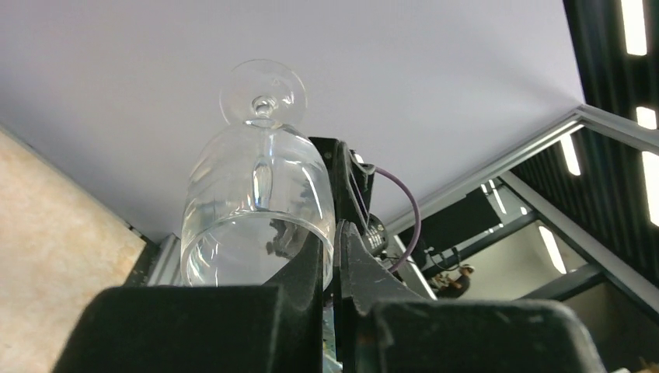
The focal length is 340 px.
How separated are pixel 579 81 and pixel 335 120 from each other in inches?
20.47

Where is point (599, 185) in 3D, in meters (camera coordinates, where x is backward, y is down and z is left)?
(-2.874, -0.011, -2.291)

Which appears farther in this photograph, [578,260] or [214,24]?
[578,260]

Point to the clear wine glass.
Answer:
[257,202]

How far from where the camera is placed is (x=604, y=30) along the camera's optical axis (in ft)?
6.37

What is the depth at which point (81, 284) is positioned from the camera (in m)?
0.53

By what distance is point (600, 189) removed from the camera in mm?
2894

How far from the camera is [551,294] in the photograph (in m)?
3.49

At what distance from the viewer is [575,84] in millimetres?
699

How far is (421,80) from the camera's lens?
2.159 ft

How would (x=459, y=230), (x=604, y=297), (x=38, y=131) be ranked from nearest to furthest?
(x=38, y=131) → (x=459, y=230) → (x=604, y=297)

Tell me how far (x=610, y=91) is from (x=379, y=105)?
7.520 feet

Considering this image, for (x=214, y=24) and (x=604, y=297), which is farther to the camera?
(x=604, y=297)

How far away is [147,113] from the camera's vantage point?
25.28 inches

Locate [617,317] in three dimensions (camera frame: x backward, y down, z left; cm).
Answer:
(-315.3, 124.3, -268.3)

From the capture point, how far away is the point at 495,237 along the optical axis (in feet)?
13.51

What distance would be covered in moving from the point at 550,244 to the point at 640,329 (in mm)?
1017

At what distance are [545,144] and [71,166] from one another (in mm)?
982
